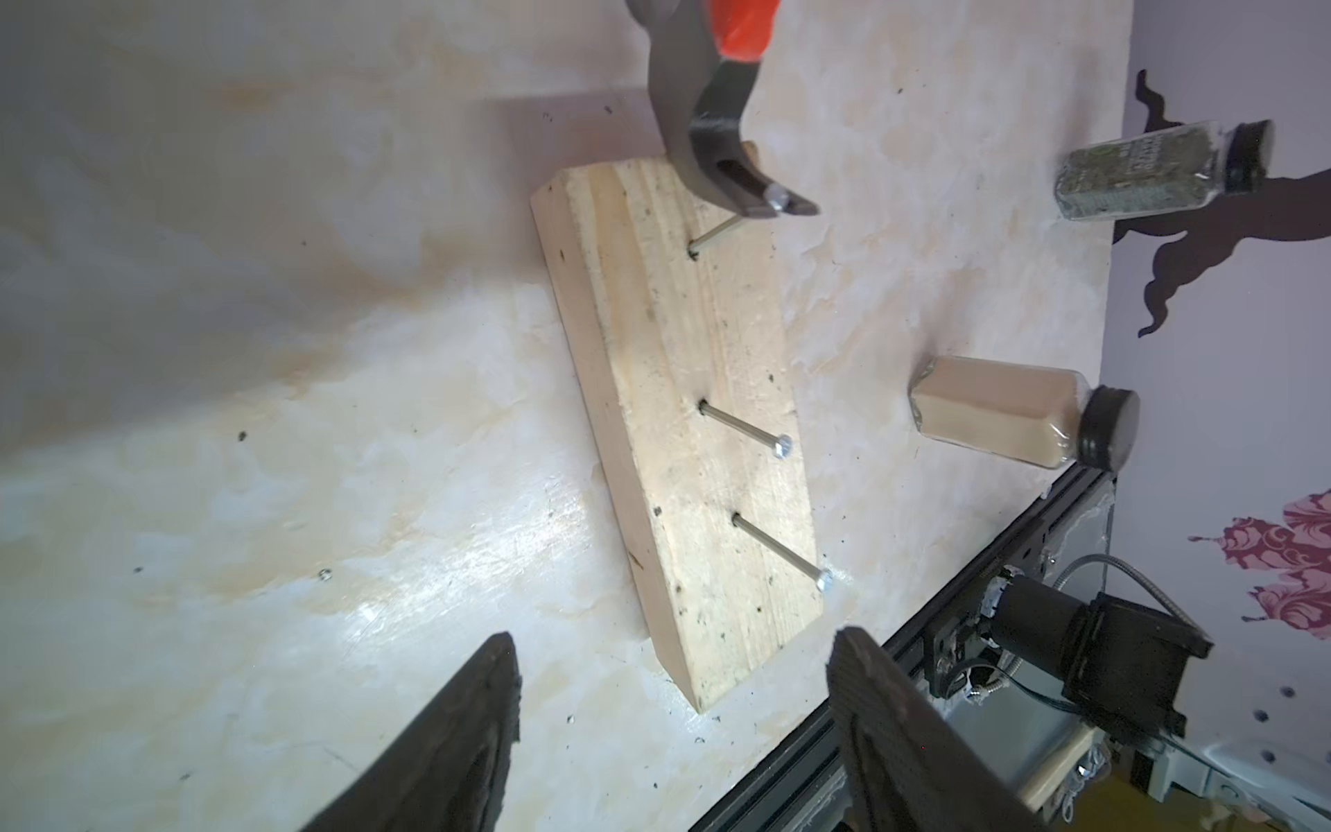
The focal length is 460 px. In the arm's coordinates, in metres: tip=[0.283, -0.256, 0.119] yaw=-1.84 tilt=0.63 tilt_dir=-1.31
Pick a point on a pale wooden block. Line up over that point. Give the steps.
Pale wooden block: pixel (672, 324)
Spot straight below the gripper: (524, 492)
Gap right in the image ≈ 0.045 m
Gap up in the image ≈ 0.063 m
Image right, in the arm's axes = (cos(yaw), sin(yaw)) = (cos(-1.84), sin(-1.84)) = (-0.266, -0.964)
Image up, in the arm's axes = (-sin(yaw), cos(yaw)) = (0.964, -0.266)
Move = gap right × image right + gap up × image up = 0.045 × (-0.266, -0.964) + 0.063 × (0.964, -0.266) = (0.049, -0.060) m
Goal = tip + move = (0.283, -0.256) + (0.049, -0.060) = (0.332, -0.316) m
Length of the move = √(0.049² + (-0.060)²) = 0.077 m
Lined up already (within 0.02 m)? 0.077 ≥ 0.02, so no
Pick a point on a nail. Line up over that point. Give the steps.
Nail: pixel (778, 443)
Spot straight below the gripper: (524, 492)
Gap right in the image ≈ 0.081 m
Gap up in the image ≈ 0.021 m
Image right, in the arm's axes = (cos(yaw), sin(yaw)) = (cos(-1.84), sin(-1.84)) = (-0.266, -0.964)
Image up, in the arm's axes = (-sin(yaw), cos(yaw)) = (0.964, -0.266)
Move = gap right × image right + gap up × image up = 0.081 × (-0.266, -0.964) + 0.021 × (0.964, -0.266) = (-0.001, -0.084) m
Goal = tip + move = (0.283, -0.256) + (-0.001, -0.084) = (0.282, -0.340) m
Length of the move = √((-0.001)² + (-0.084)²) = 0.084 m
Lined up already (within 0.02 m)? 0.084 ≥ 0.02, so no
